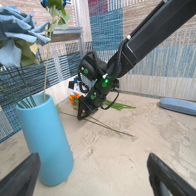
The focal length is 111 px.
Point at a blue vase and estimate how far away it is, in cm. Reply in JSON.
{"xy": [44, 137], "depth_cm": 23.8}
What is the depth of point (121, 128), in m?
0.44
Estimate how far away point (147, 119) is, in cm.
47.5
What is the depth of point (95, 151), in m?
0.37
